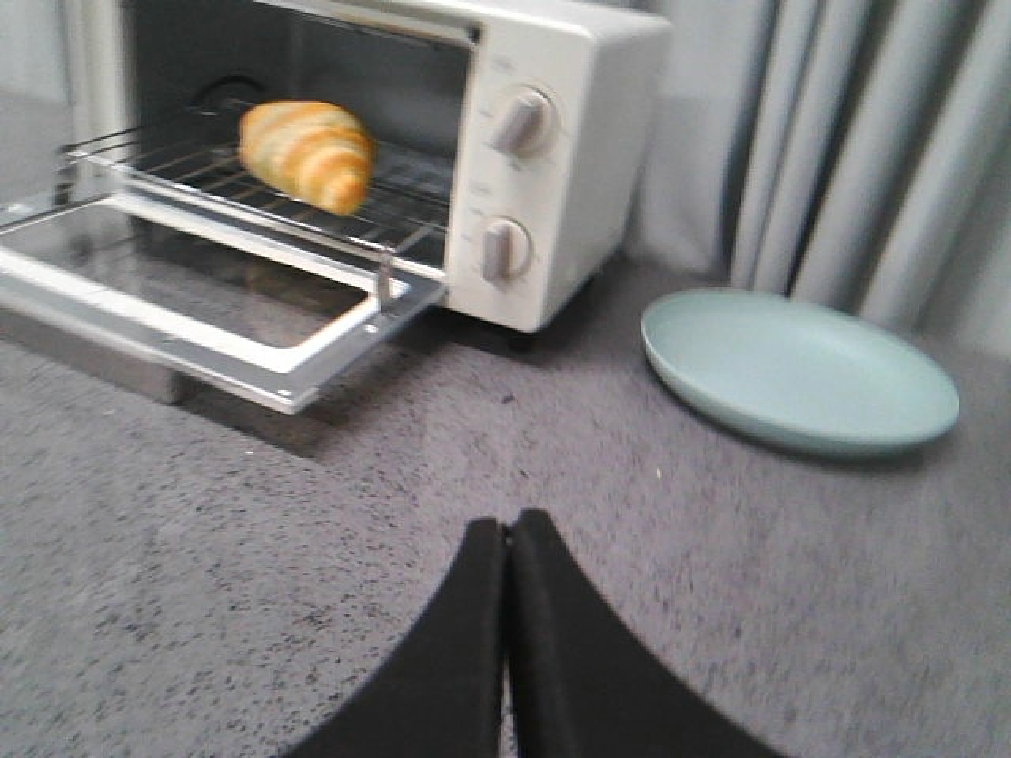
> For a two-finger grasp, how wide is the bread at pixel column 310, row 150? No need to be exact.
~9 cm
